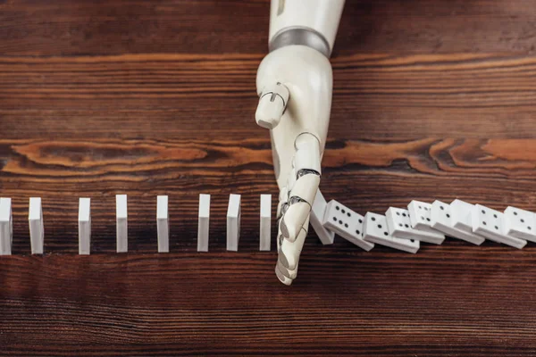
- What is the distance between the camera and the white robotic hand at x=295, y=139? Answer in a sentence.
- The camera sees the white robotic hand at x=295, y=139 at a depth of 103.5 centimeters.
